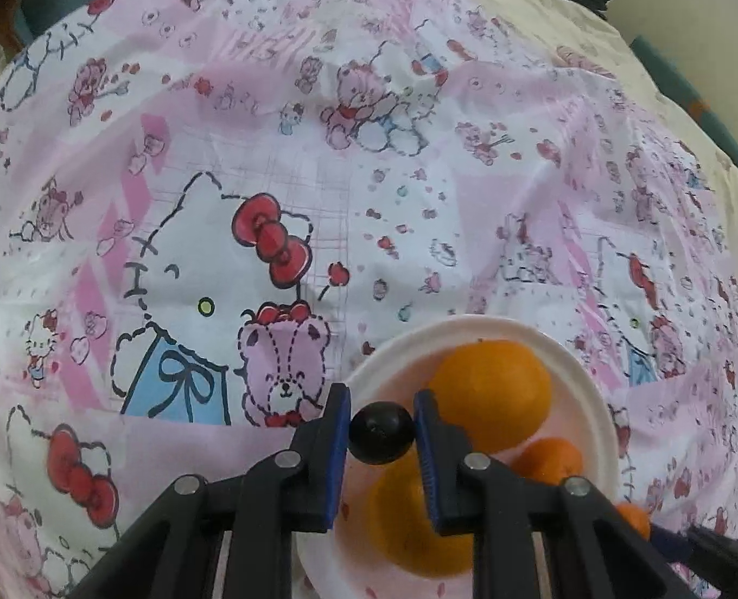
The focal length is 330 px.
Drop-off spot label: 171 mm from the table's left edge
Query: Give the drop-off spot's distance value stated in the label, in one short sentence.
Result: The label gives a value of 171 mm.
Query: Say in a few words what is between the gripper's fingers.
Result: a small dark round object
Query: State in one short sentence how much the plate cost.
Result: The photo can't show how much the plate cost.
Query: How much greater is the camera distance to the white plate at x=485, y=324 than to the small dark round fruit at x=382, y=436? Reply in plain English.
Result: The white plate at x=485, y=324 is more remote from the camera than the small dark round fruit at x=382, y=436 by 66 mm.
Query: Pixel x=514, y=69 — depth? Reply in plain English.
Result: The range from the camera to pixel x=514, y=69 is 259 mm.
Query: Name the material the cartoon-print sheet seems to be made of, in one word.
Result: Fabric
